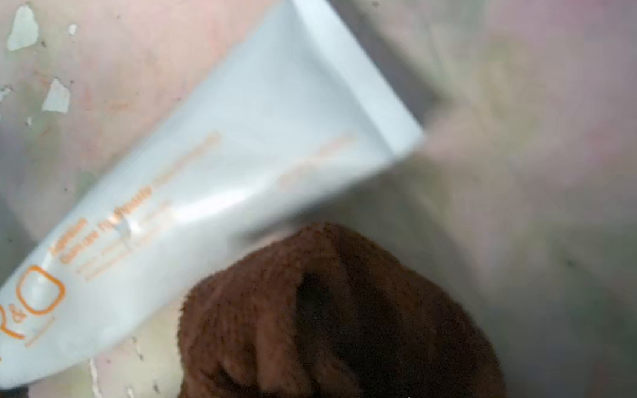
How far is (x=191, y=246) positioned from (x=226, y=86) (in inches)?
1.50

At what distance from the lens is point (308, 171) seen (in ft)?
0.293

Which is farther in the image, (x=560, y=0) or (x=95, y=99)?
(x=95, y=99)

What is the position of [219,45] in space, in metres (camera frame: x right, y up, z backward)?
(-0.030, 0.043, -0.114)

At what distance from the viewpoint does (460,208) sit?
0.326 feet

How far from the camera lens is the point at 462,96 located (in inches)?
3.86

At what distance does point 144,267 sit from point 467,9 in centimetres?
9.6

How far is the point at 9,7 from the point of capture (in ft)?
0.469

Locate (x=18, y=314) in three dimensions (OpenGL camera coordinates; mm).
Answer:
(-92, -34, -106)

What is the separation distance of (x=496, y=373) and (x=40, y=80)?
0.173 meters

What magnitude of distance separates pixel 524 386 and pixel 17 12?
0.679 ft

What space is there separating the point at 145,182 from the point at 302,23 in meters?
0.052

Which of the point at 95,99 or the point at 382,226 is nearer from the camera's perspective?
the point at 382,226

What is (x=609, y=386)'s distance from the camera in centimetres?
9.4

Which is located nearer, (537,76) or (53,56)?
(537,76)

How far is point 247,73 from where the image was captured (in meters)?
0.090

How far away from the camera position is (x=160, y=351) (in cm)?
12.7

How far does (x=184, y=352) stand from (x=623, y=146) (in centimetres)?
9.4

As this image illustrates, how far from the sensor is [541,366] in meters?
0.097

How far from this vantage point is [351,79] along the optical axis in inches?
3.48

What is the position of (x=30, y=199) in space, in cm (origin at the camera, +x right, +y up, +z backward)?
(-11.9, -0.1, -14.3)
